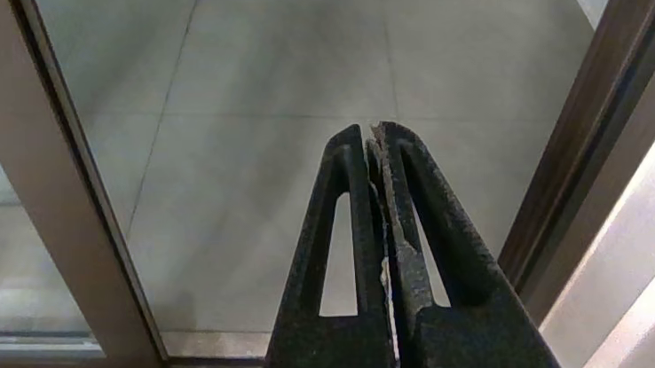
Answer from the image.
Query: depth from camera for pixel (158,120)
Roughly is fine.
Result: Around 141 cm.
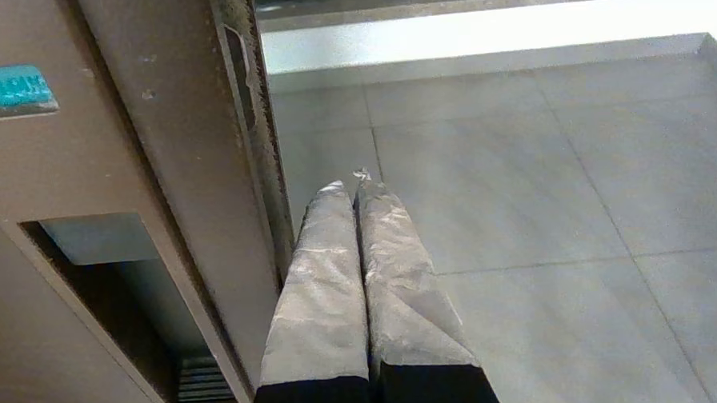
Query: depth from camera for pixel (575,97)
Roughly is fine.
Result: Around 185 cm.
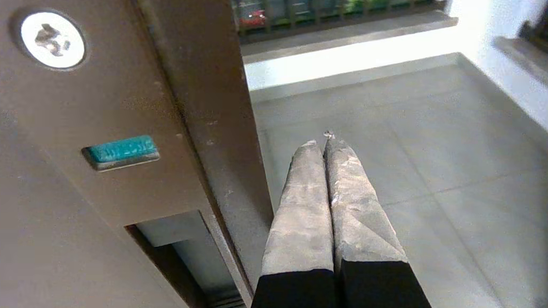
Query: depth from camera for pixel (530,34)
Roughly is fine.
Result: Around 159 cm.
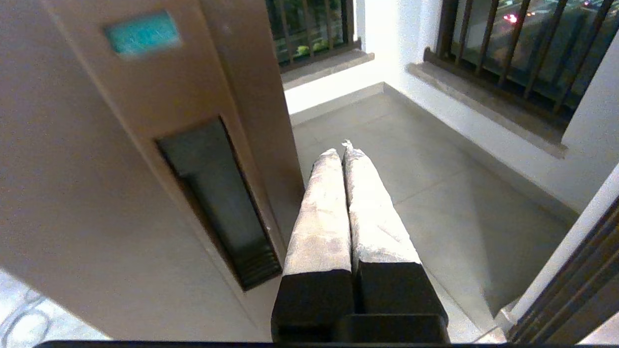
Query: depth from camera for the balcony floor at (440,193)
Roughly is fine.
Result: Around 150 cm.
